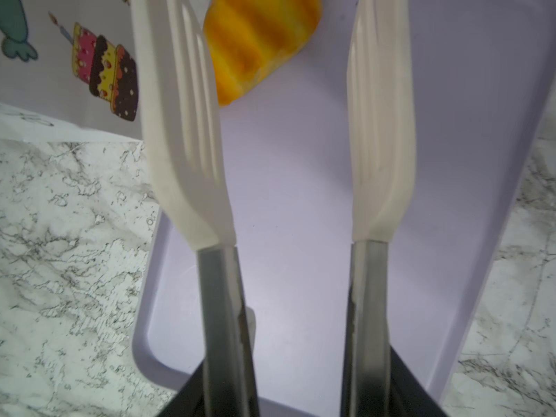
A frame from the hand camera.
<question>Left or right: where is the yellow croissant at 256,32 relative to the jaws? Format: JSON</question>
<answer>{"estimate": "left"}</answer>
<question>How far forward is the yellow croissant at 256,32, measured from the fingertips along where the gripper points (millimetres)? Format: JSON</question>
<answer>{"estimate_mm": 124}</answer>
